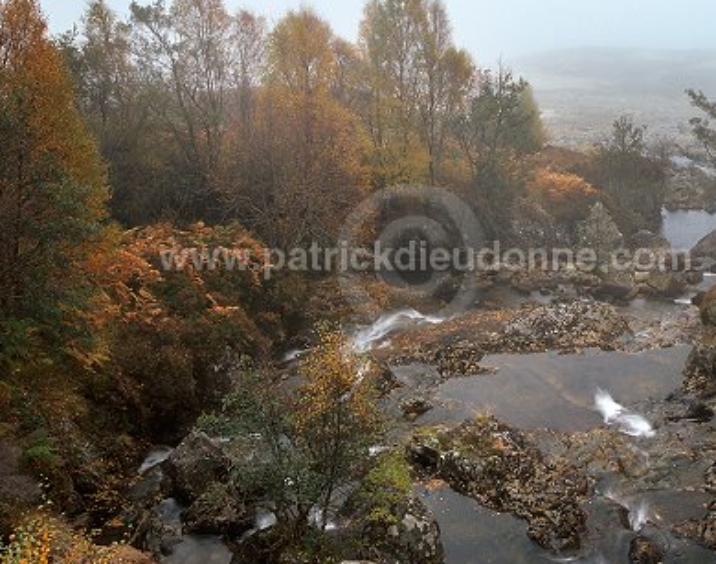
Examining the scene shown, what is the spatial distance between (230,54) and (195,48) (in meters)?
2.51

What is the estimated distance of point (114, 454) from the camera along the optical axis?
24.0 m

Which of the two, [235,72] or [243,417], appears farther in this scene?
[235,72]

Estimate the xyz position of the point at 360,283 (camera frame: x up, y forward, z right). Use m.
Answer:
(-0.10, 42.89, 0.25)

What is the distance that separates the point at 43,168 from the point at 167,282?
1038 cm

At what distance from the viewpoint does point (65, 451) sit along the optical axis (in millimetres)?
21651

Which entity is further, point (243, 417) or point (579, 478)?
point (579, 478)

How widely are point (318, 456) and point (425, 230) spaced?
3265cm

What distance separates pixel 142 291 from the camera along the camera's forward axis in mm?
30621

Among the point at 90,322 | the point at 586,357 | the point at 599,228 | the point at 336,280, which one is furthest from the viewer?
the point at 599,228

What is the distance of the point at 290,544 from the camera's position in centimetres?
1824

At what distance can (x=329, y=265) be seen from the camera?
4280 centimetres

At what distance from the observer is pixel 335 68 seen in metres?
45.7

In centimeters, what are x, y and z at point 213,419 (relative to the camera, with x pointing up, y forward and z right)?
(-371, 1811, -384)

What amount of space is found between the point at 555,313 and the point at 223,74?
1145 inches

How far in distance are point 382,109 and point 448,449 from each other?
33569 mm

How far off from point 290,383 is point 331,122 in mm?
18990

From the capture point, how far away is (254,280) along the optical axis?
36.9 meters

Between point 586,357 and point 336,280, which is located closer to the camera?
point 586,357

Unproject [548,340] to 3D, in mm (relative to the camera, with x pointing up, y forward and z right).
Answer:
(-3297, 35306, 10666)

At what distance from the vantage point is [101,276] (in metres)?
29.7

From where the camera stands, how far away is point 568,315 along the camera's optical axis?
37198 millimetres

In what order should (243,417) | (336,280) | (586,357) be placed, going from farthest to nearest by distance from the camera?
(336,280)
(586,357)
(243,417)
